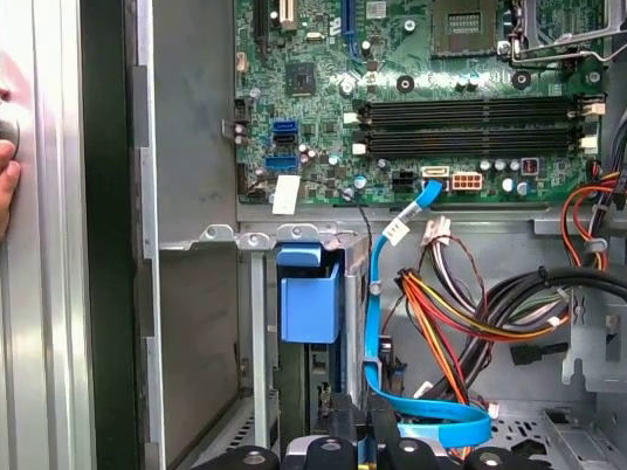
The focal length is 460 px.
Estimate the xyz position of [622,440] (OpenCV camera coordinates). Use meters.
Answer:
(0.186, 0.123, 0.268)

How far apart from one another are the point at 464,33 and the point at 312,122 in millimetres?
118

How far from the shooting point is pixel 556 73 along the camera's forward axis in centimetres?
29.7

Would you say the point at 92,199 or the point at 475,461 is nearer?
the point at 475,461

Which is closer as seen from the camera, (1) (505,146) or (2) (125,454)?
(2) (125,454)

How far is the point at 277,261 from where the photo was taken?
186 millimetres

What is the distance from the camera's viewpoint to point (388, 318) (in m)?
0.33

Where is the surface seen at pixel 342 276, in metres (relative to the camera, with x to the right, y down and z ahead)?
(0.013, 0.018, 0.201)

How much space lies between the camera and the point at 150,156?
189 millimetres

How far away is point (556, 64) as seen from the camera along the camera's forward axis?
297 millimetres

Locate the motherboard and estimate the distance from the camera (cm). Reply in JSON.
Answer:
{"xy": [424, 56], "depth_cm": 31.3}

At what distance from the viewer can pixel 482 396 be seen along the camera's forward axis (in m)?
0.33

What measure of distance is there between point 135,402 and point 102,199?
0.274 feet

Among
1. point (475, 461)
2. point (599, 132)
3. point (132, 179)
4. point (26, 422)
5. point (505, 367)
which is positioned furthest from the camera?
point (26, 422)

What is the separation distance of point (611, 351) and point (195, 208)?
0.847ft

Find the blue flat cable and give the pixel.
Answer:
(374, 309)

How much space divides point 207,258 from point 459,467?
22.3cm

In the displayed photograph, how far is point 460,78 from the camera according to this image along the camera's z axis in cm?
30.6

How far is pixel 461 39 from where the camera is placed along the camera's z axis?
0.31 meters
